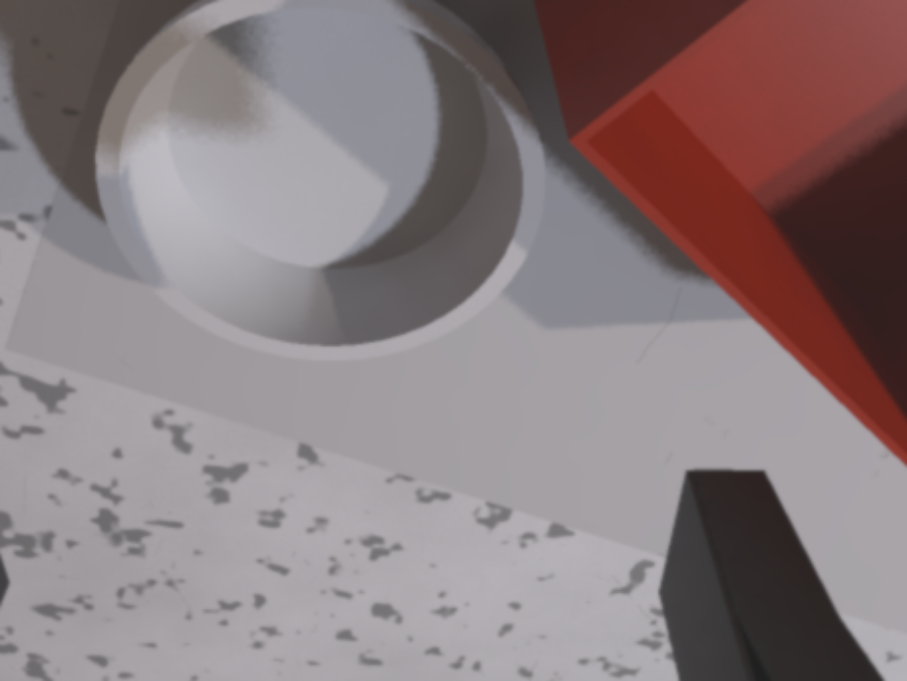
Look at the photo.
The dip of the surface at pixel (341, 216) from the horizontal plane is 0 degrees.
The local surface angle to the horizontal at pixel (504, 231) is 79 degrees.
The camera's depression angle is 48 degrees.
